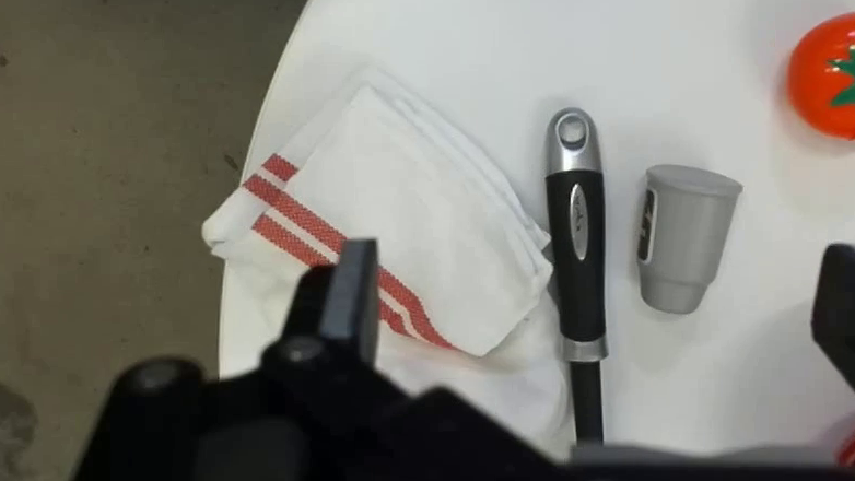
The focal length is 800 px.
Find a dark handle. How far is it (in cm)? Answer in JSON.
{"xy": [576, 269], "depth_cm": 41.5}
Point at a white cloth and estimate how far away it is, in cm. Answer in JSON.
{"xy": [382, 176], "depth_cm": 42.7}
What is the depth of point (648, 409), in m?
0.458
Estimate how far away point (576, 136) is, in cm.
43.4
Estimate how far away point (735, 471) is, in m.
0.089
